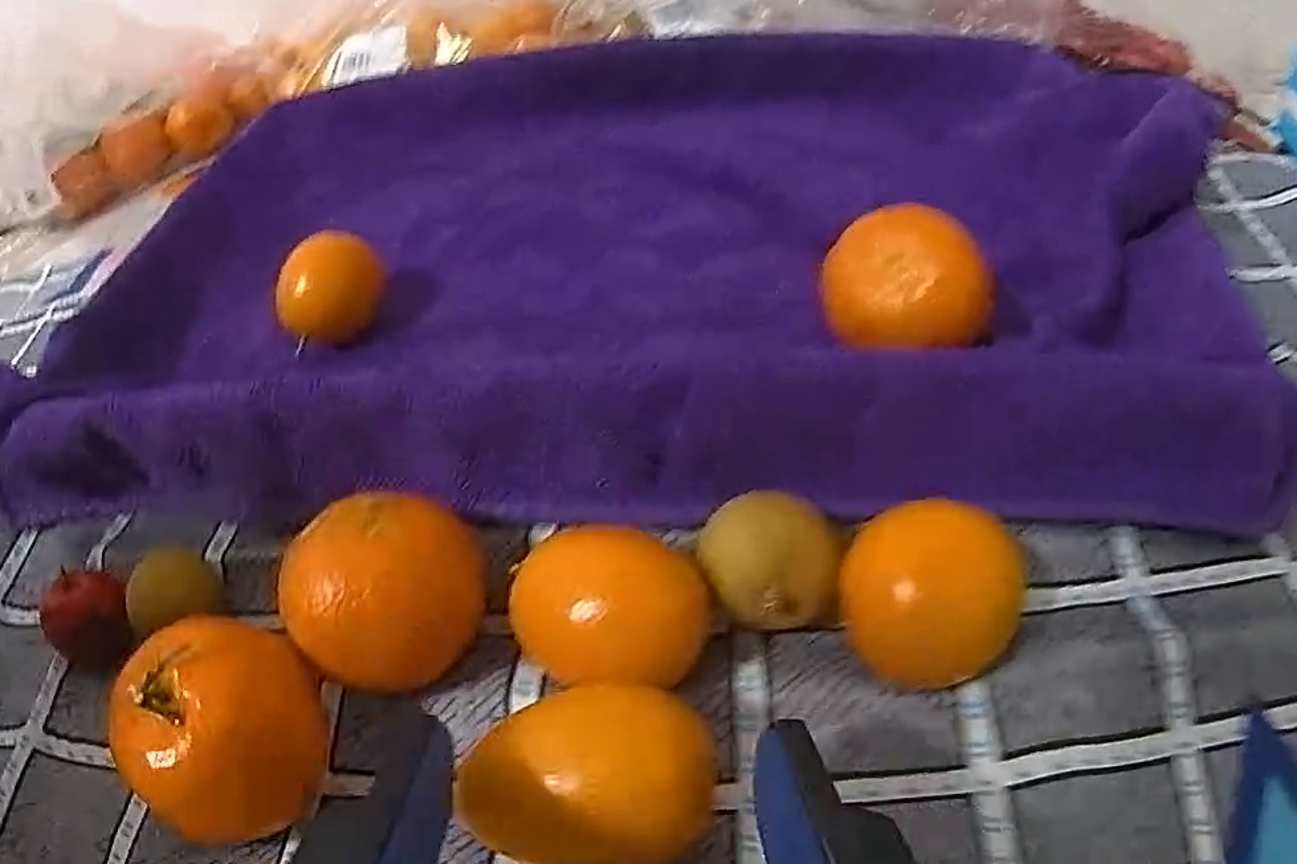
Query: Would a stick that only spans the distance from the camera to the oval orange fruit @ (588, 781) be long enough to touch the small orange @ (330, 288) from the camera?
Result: no
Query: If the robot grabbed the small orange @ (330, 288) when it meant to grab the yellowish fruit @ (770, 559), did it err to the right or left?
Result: left
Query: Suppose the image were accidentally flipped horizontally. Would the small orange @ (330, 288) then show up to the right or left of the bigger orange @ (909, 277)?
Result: right
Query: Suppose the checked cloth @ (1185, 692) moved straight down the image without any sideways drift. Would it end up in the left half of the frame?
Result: no
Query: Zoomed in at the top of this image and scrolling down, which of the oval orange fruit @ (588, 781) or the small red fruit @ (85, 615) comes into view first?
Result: the small red fruit
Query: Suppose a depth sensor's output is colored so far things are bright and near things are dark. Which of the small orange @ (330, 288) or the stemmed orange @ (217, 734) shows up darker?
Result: the stemmed orange
